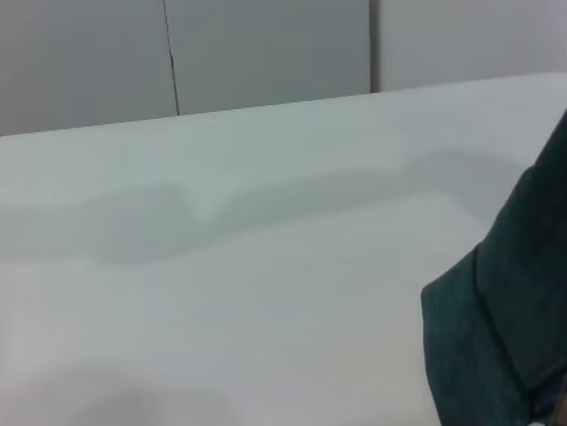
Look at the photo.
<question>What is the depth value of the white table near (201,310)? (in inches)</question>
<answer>19.1 inches</answer>
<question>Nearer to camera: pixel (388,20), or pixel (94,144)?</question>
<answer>pixel (94,144)</answer>
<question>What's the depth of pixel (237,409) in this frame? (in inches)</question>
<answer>16.2 inches</answer>
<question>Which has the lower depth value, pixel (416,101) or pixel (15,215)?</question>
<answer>pixel (15,215)</answer>
